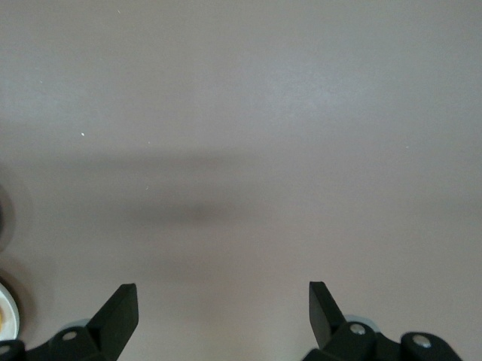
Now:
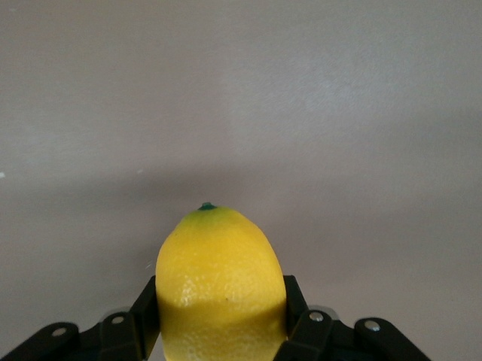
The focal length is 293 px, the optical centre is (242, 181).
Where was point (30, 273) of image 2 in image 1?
[92, 180]
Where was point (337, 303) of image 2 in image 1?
[238, 217]
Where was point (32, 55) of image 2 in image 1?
[109, 77]
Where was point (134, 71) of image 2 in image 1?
[155, 92]
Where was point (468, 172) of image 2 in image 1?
[306, 163]
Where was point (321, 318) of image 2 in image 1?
on the gripper
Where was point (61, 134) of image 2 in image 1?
[117, 116]
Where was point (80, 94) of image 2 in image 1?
[129, 98]
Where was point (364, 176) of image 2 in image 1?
[256, 157]
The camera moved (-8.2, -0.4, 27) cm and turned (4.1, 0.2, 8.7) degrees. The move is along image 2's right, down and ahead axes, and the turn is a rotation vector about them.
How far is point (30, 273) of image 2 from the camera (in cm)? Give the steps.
In image 1: (92, 180)
Lens distortion: small
Corrected for the turn = (92, 180) rotated by (-4.1, -0.2, -8.7) degrees = (93, 224)
Shift in x = 93 - 30 = 63 px
Pixels from centre = 93 - 242 = -149 px
Depth = (focal length * move right - pixels from centre * move ahead) / shift = (293 * (-8.2) - (-149) * 27) / 63 = (-2402.6 - (-4023)) / 63 = 1620.4 / 63 = 25.7 cm
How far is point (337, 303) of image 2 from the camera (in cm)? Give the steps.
In image 1: (238, 217)
Lens distortion: small
Corrected for the turn = (238, 217) rotated by (-4.1, -0.2, -8.7) degrees = (244, 239)
Shift in x = 244 - 337 = -93 px
Pixels from centre = 244 - 242 = 2 px
Depth = (focal length * move right - pixels from centre * move ahead) / shift = (293 * (-8.2) - 2 * 27) / (-93) = (-2402.6 - 54) / (-93) = -2456.6 / (-93) = 26.4 cm
